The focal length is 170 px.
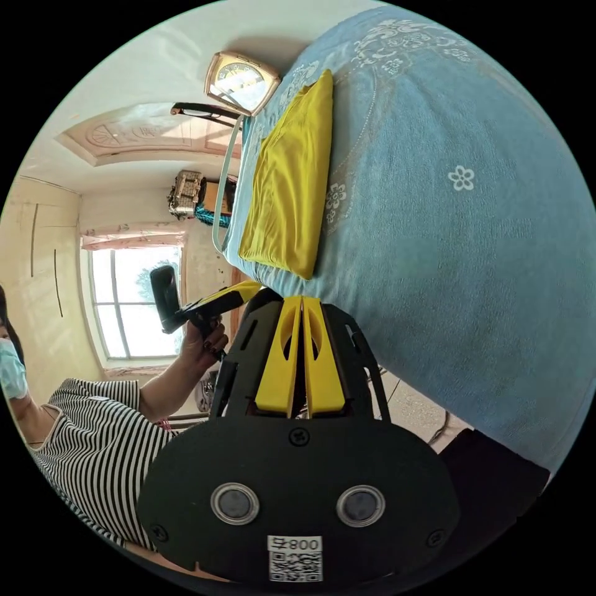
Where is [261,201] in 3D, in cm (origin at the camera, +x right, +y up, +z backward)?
(-9.8, 24.8, -37.9)

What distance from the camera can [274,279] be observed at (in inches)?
13.68

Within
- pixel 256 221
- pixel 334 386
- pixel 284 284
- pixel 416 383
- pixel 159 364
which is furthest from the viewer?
pixel 159 364

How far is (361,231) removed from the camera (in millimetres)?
170

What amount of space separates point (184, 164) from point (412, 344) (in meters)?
2.850

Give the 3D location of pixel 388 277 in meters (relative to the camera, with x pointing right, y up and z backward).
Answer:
(0.079, 0.022, -0.144)

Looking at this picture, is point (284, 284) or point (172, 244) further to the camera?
point (172, 244)

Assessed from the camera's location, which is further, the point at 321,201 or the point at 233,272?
the point at 233,272

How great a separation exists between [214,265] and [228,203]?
4.575 ft

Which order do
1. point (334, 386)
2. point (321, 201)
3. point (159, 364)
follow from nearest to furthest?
1. point (334, 386)
2. point (321, 201)
3. point (159, 364)

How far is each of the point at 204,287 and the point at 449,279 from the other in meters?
3.851

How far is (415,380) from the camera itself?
114mm

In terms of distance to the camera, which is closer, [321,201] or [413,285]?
[413,285]

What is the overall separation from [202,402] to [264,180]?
4.491 metres

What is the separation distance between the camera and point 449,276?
0.097 meters

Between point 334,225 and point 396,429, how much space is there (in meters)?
0.213

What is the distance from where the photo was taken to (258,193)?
0.400 metres

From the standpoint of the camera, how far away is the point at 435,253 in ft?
0.348

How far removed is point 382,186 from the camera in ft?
0.469

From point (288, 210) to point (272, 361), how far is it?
0.272m

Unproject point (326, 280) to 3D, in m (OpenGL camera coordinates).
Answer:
(0.032, 0.028, -0.218)

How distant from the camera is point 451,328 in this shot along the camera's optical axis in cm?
9.5

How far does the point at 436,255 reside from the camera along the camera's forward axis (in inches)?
4.16
